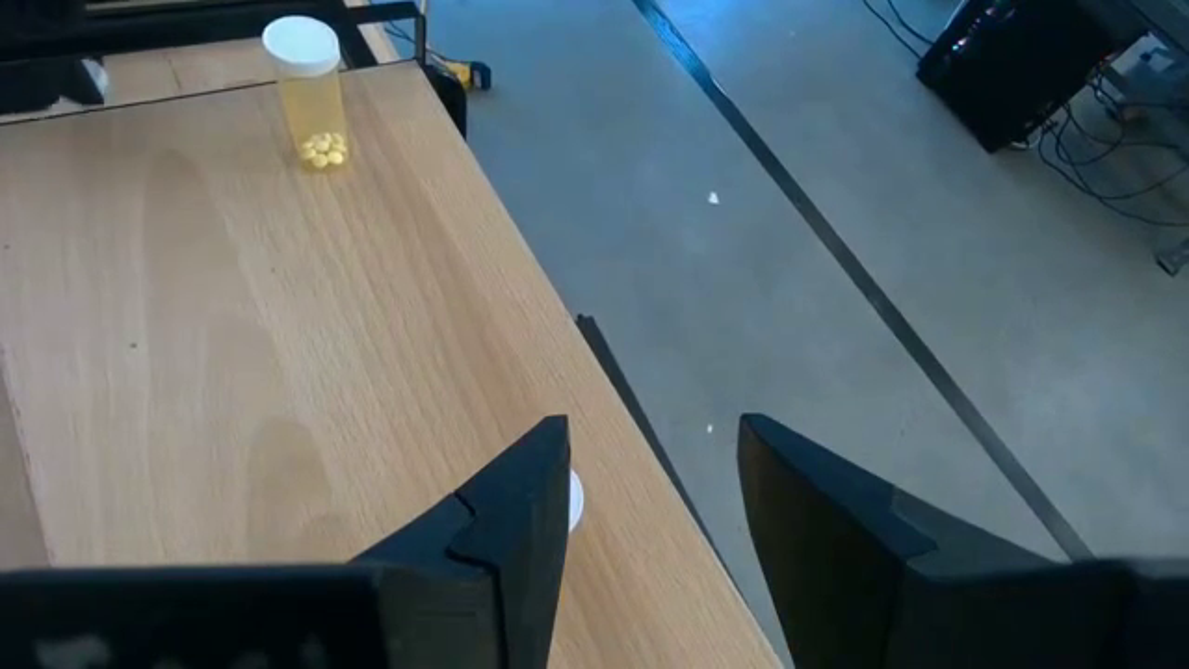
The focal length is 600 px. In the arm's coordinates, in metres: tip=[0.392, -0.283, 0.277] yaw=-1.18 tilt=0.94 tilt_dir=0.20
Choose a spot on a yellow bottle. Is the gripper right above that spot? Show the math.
Yellow bottle: at (301, 93)
Where the gripper would land: (543, 571)
Gap right in the picture ≈ -0.118 m
Gap up in the picture ≈ 0.168 m
Picture right, in the arm's axes = (cos(yaw), sin(yaw)) = (cos(-1.18), sin(-1.18)) = (0.381, -0.925)
Picture up, in the arm's axes = (-sin(yaw), cos(yaw)) = (0.925, 0.381)
Move = gap right × picture right + gap up × picture up = -0.118 × (0.381, -0.925) + 0.168 × (0.925, 0.381) = (0.110, 0.173) m
Target = tip + move = (0.392, -0.283) + (0.110, 0.173) = (0.502, -0.110) m
Distance to move = √(0.110² + 0.173²) = 0.205 m
Lined up (within 0.02 m)? 0.205 ≥ 0.02, so no
